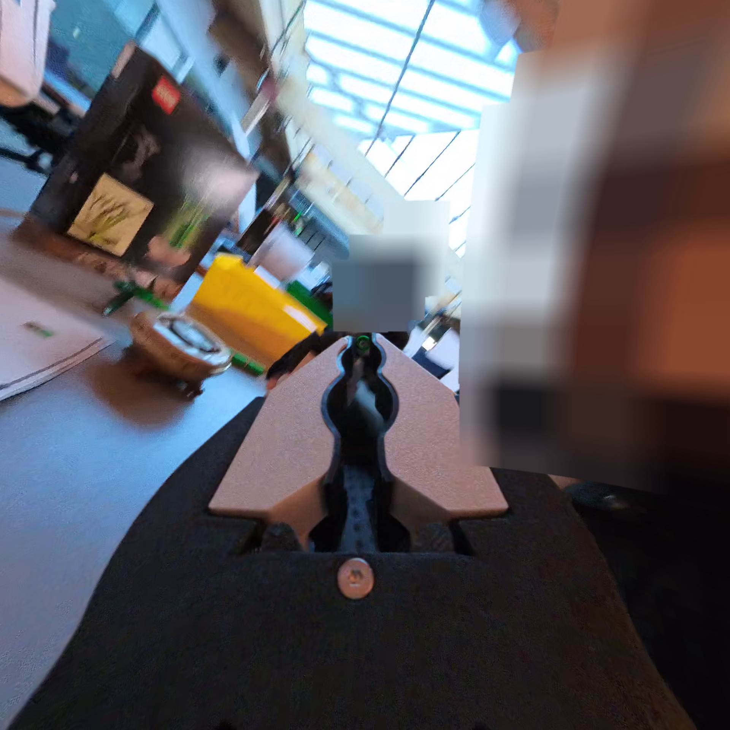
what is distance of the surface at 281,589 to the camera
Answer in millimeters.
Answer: Around 49 mm
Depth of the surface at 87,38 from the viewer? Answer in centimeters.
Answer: Around 369.1 cm
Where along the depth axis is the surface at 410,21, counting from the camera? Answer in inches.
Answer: Around 152.5 in
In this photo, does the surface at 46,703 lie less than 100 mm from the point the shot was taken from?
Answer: Yes
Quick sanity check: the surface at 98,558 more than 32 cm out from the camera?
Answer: No
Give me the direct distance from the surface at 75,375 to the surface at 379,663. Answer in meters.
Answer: Around 0.328 m
